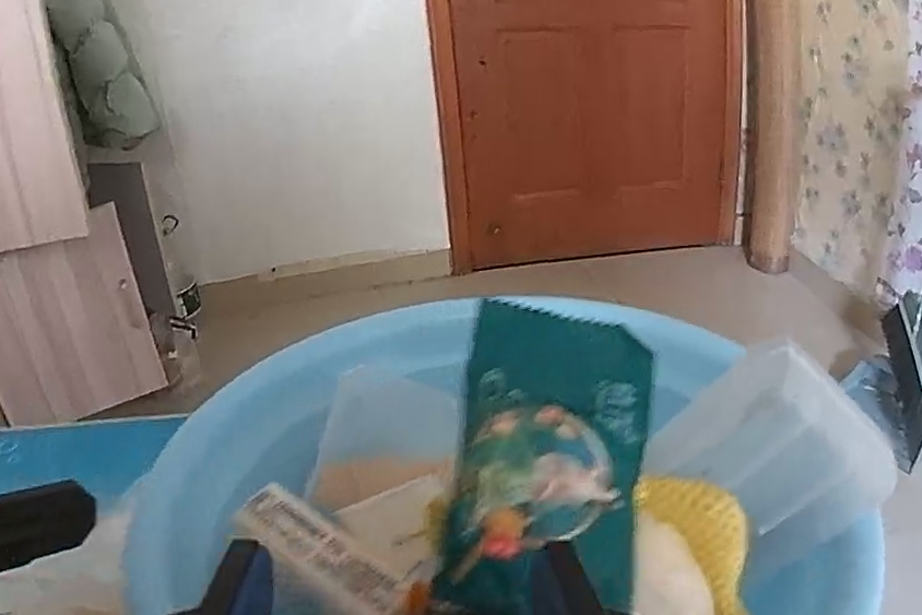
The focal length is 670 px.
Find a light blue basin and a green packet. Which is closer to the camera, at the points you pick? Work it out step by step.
Light blue basin: at (253, 434), depth ≈ 27.5 cm
Green packet: at (557, 394), depth ≈ 17.3 cm
Depths: 17.3 < 27.5
Closer: green packet
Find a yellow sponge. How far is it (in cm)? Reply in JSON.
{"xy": [702, 512], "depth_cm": 16.7}
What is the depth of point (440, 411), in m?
0.281
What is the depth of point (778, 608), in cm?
17.0
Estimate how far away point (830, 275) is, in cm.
150.8
